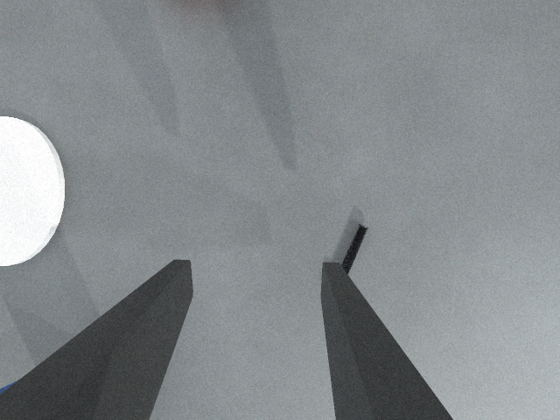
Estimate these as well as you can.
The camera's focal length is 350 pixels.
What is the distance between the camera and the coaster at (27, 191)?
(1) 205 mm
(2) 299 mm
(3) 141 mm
1
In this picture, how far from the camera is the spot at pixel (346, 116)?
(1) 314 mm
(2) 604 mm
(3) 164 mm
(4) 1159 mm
3
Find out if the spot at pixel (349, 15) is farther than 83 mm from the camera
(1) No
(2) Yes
2
